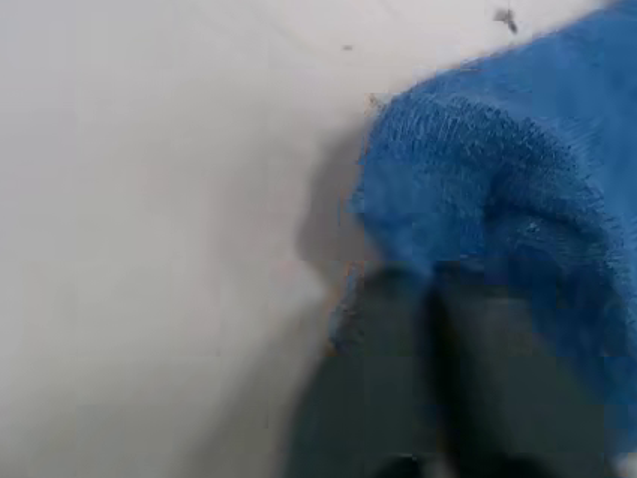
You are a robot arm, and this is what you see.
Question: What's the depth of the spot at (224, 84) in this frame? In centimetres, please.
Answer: roughly 12.5 centimetres

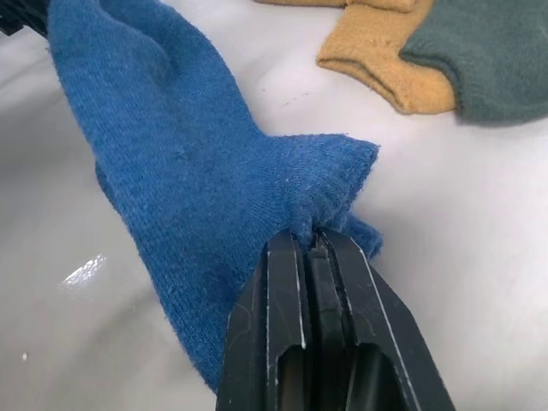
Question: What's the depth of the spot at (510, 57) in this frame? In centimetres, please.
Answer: roughly 17.6 centimetres

